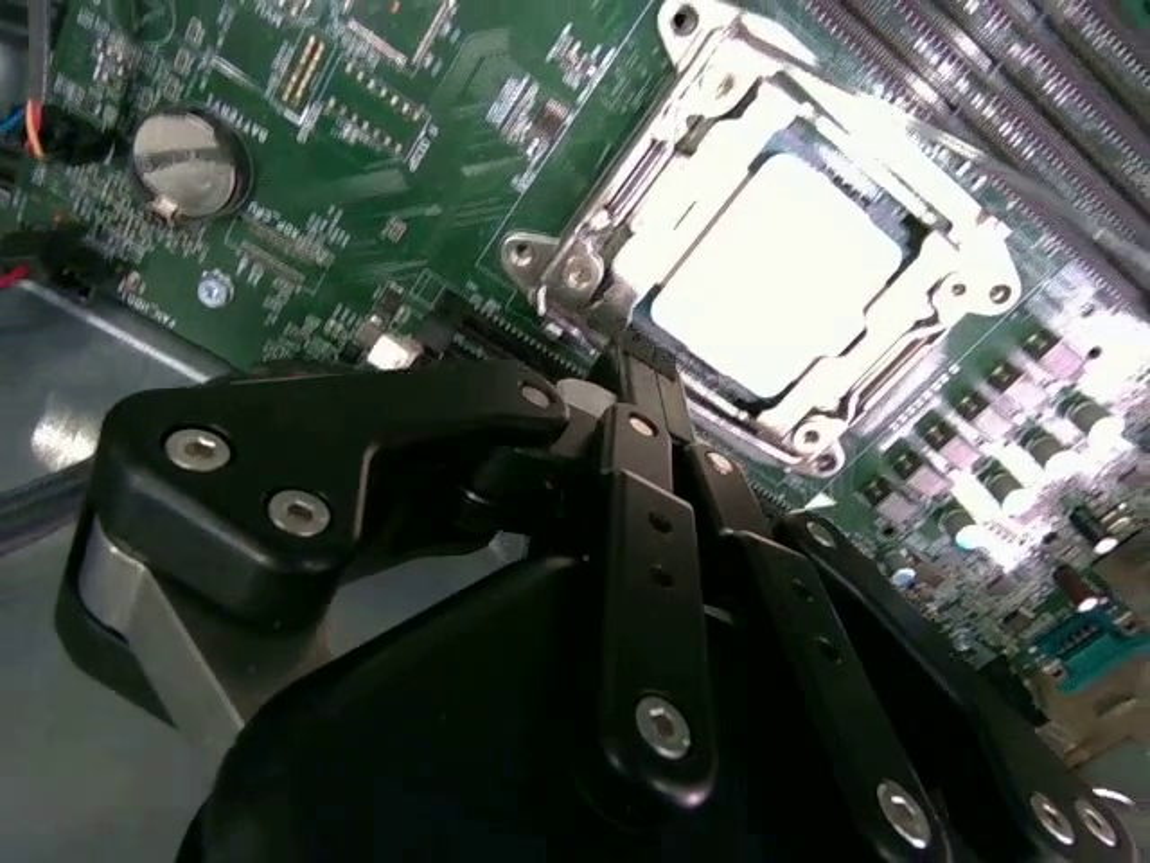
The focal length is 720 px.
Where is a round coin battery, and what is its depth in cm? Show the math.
Position in the image: (189, 160)
Edges: (133, 165), (250, 165)
Apparent span = 250 - 133 = 117 px
Actual span ≈ 2.3 cm
Depth = focal length · actual span / apparent span = 720 · 2.3 / 117 = 14.2 cm
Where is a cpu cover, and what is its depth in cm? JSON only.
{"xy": [899, 171], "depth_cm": 14.6}
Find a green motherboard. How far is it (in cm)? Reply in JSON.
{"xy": [362, 162], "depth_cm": 14.7}
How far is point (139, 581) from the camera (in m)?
0.072
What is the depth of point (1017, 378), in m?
0.168
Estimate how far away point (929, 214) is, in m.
0.149
